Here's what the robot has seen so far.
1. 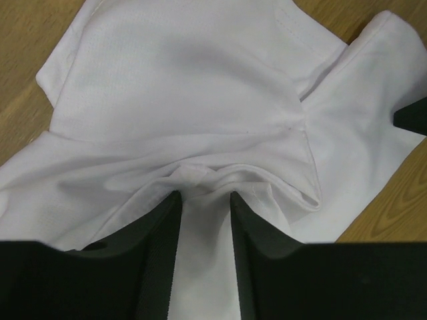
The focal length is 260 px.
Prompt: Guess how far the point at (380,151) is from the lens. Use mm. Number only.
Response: 184

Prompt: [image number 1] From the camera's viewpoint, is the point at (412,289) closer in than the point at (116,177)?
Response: yep

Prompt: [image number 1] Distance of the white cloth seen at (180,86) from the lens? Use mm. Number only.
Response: 137

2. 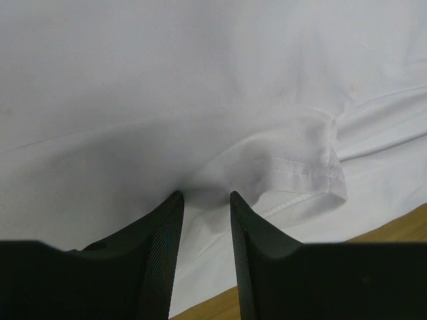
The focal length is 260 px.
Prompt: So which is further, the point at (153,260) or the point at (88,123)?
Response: point at (88,123)

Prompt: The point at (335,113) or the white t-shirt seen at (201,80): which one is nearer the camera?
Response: white t-shirt seen at (201,80)

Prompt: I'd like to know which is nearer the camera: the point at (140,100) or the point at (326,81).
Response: point at (140,100)

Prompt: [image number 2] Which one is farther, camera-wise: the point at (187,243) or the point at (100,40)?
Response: point at (187,243)

